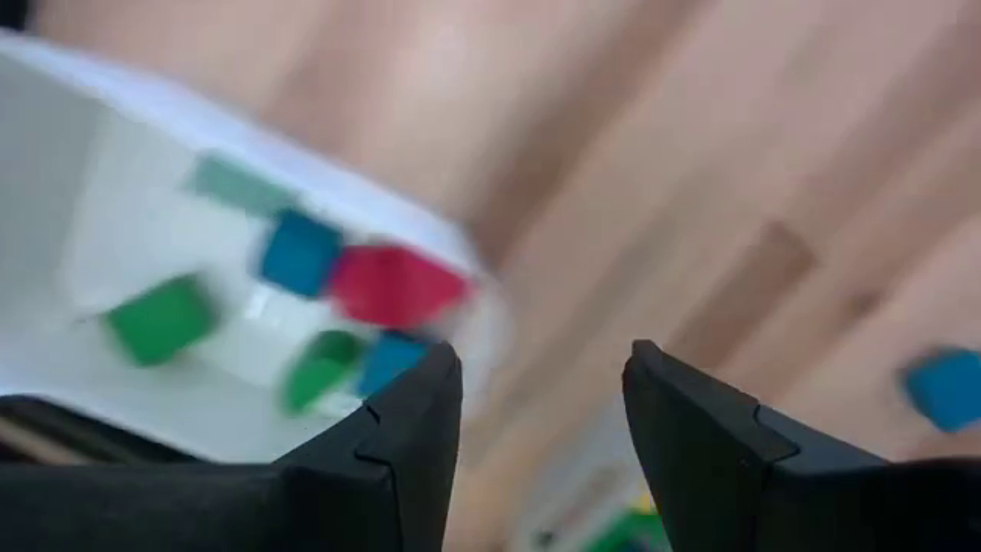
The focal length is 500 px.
Suppose you trimmed away the right half of the picture. Would most of the blue block located at (x=301, y=253) remain?
(A) no
(B) yes
B
Moving the green block located at (x=161, y=321) the least distance sideways to touch a side border, which border, right or left, would it touch?
(A) left
(B) right
A
If the green block located at (x=161, y=321) is tapped gently on its left side as the camera sees it, so it shifts a bit, are the smaller teal block located at (x=396, y=353) and the green block located at (x=161, y=321) closer together or further apart afterwards?
(A) closer together
(B) further apart
A
Turn the image a quarter turn counterclockwise. Which of the smaller teal block located at (x=396, y=353) or the blue block located at (x=301, y=253) would then be further right?
(A) the smaller teal block
(B) the blue block
A
If a right-to-left scan line sweeps across the photo, does it pass the gripper after or before the smaller teal block located at (x=396, y=353)?
(A) before
(B) after
A
Would nudging the camera leftward bring the blue block located at (x=301, y=253) closer to the middle of the view?
(A) no
(B) yes
B
